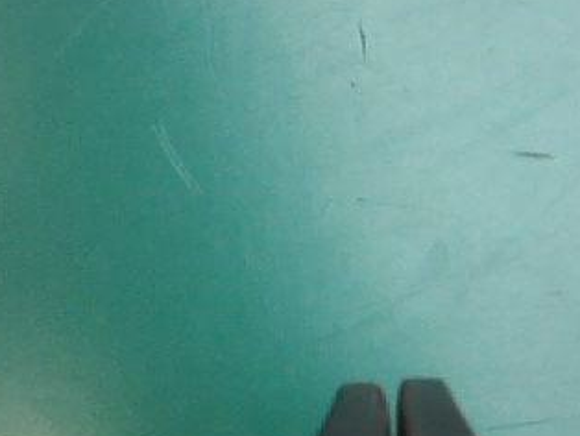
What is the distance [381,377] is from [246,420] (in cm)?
3.1

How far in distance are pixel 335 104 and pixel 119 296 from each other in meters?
0.066

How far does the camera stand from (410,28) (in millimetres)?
218

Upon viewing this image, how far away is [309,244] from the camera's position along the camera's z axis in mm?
209

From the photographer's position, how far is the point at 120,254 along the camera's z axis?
0.213m

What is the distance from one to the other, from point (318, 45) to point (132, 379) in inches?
3.48

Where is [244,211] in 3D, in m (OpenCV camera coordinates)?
(-0.010, -0.002, 0.212)

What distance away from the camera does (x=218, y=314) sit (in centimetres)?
20.7

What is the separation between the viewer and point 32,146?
0.222 meters

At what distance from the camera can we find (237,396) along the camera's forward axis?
0.203m

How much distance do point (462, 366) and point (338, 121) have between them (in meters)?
0.064

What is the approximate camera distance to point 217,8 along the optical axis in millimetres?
224

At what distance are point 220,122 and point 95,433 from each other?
7.5 cm

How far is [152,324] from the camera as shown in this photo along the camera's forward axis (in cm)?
20.9

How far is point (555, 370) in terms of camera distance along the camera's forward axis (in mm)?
196

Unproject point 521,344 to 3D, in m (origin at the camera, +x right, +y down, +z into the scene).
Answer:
(0.051, 0.028, 0.198)

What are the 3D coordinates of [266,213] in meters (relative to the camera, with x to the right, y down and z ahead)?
(-0.005, -0.001, 0.211)

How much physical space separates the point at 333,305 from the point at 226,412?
0.108ft
